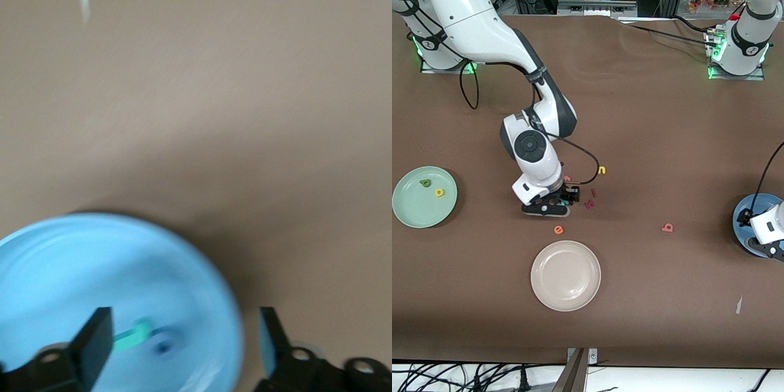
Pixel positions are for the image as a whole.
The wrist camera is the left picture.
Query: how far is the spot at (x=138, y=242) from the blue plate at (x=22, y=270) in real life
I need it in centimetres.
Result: approximately 8.2 cm
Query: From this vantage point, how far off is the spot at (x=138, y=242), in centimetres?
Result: approximately 21.4 cm
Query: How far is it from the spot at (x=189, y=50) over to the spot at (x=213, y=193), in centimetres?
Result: approximately 9.4 cm
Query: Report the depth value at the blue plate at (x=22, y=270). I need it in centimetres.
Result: approximately 21.8 cm
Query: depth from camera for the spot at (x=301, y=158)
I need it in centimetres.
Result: approximately 21.8 cm
